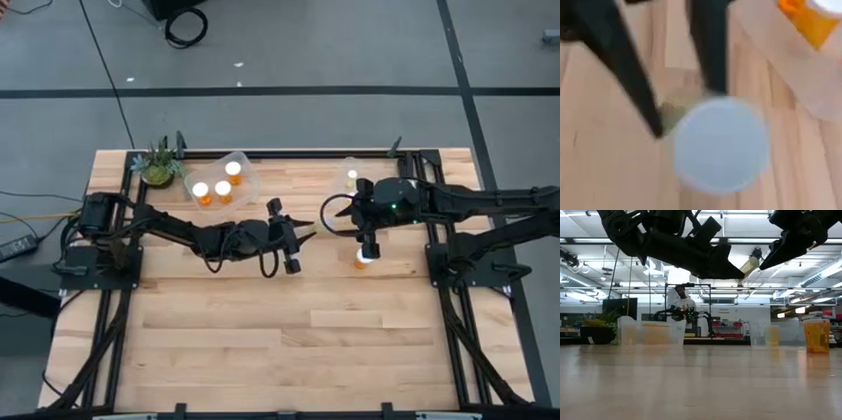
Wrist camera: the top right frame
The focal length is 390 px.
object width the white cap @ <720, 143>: 0.026 m.
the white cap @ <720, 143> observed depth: 0.107 m.
